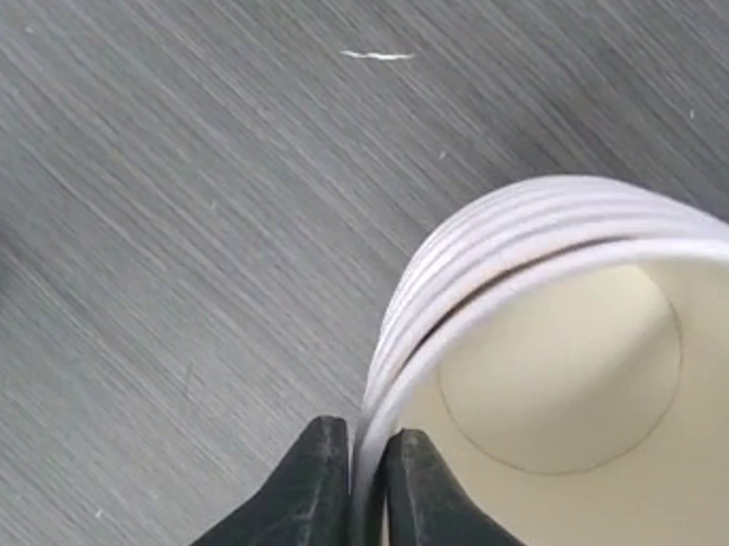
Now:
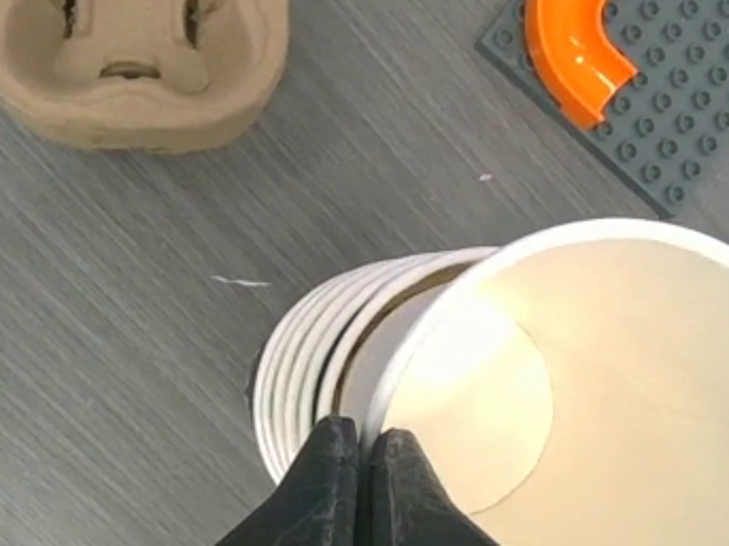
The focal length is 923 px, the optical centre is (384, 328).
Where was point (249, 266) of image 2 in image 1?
[386, 36]
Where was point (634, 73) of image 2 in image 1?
out of view
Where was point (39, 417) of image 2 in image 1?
[163, 223]
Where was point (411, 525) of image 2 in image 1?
on the gripper
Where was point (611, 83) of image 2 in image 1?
out of view
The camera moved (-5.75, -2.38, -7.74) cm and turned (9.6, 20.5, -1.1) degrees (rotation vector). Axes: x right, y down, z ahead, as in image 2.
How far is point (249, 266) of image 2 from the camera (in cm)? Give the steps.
Same point in image 1: (386, 36)
Lens distortion: small
Without the rotation = (386, 36) rotated by (-9.6, -20.5, 1.1) degrees = (52, 184)
Disparity in x = 52 - 249 = -197 px
Pixels from centre = 52 - 384 = -332 px
Depth = (focal length * move right - pixels from centre * move ahead) / disparity = (923 * (-5.75) - (-332) * (-7.74)) / (-197) = (-5307.25 - 2569.68) / (-197) = -7876.93 / (-197) = 40.0 cm
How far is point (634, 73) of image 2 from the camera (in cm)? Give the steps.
Same point in image 1: out of view, so can't triangulate
Depth ≈ 42.5 cm
